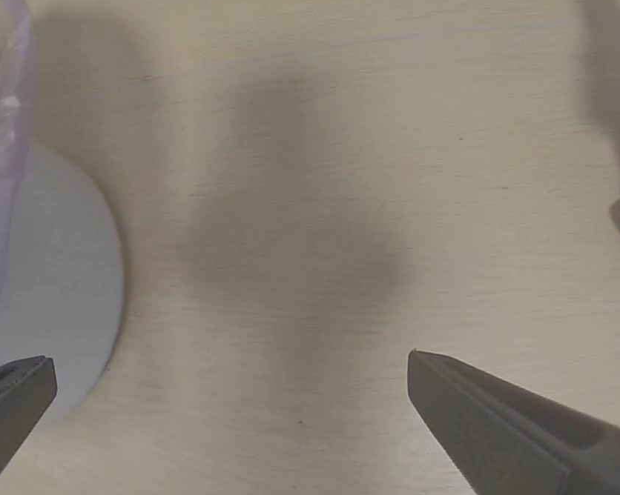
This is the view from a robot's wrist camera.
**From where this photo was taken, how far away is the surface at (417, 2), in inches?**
About 8.0 in

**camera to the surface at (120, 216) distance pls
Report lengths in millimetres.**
About 211 mm

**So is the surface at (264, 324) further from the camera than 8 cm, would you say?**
Yes

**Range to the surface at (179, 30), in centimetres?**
About 22.3 cm

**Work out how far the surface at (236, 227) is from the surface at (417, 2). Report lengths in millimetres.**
About 172 mm

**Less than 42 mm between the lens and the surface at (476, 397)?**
No

